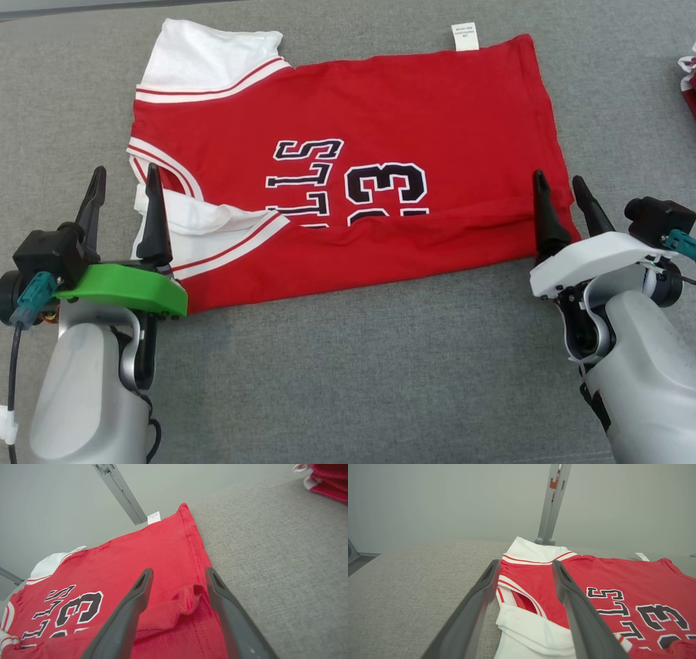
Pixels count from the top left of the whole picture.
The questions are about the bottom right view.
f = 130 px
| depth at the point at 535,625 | 14 cm |
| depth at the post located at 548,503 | 57 cm |
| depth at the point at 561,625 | 16 cm |
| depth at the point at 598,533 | 65 cm |
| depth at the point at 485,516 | 59 cm |
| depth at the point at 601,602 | 20 cm |
